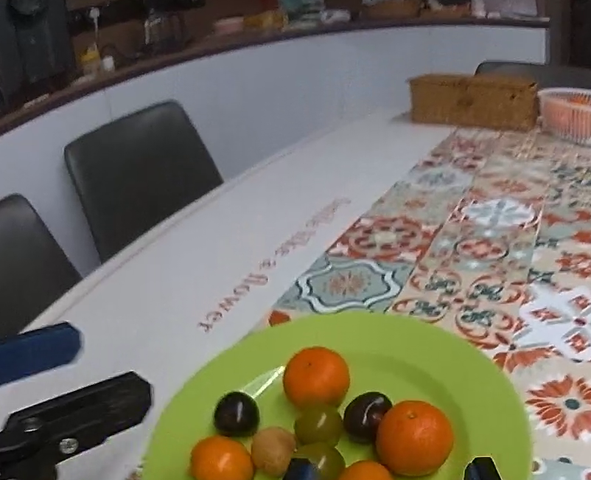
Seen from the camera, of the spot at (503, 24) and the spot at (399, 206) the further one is the spot at (503, 24).
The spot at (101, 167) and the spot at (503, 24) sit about 59 inches from each other.
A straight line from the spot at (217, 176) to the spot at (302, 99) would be 27 inches long.
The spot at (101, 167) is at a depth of 39 inches.
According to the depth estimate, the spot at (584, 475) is 7 inches from the camera.
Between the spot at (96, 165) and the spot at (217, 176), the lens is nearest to the spot at (96, 165).
